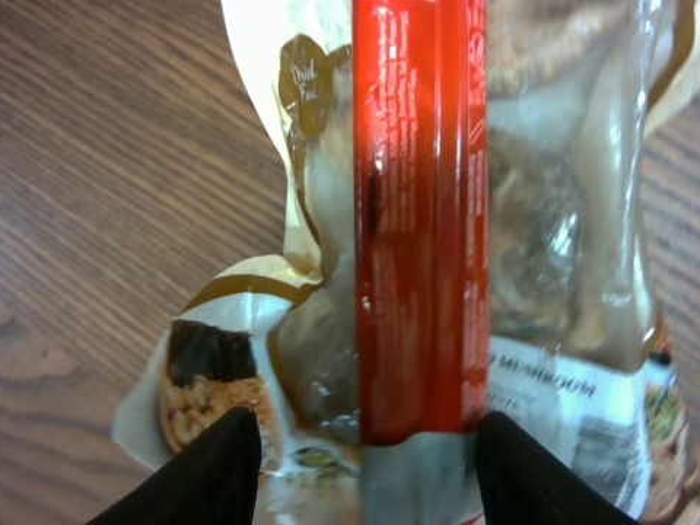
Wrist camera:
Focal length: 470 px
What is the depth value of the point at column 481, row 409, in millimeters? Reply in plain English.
From the viewpoint of this photo, the point at column 481, row 409 is 93 millimeters away.
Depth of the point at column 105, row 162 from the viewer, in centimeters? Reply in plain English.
Along the camera's viewing axis, the point at column 105, row 162 is 15.9 centimeters out.
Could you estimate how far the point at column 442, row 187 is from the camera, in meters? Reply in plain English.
The point at column 442, row 187 appears at a camera distance of 0.086 meters.
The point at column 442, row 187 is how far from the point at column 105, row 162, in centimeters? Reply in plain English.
The straight-line distance between the point at column 105, row 162 and the point at column 442, row 187 is 12.3 centimeters.
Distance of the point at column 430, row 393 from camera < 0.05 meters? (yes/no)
no
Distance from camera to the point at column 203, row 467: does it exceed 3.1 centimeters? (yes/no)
yes
